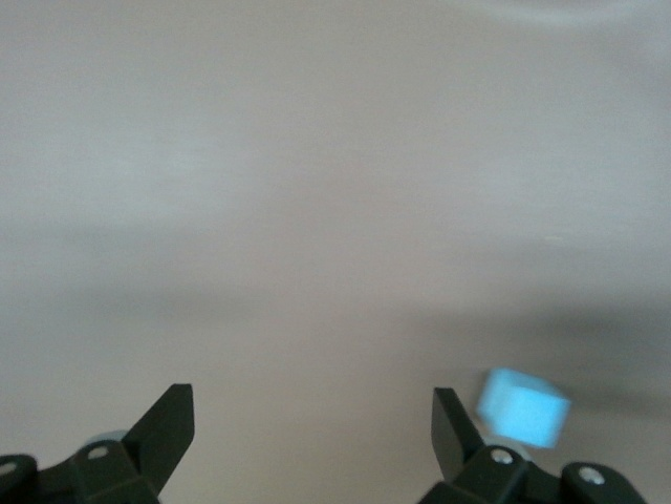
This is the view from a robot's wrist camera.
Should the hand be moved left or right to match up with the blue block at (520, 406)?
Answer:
I'd say right.
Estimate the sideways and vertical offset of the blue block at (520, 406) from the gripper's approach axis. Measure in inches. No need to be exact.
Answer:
The gripper should go 8 in right and 5 in down.
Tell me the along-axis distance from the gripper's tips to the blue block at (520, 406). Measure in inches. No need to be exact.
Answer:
I'd say 11 in.
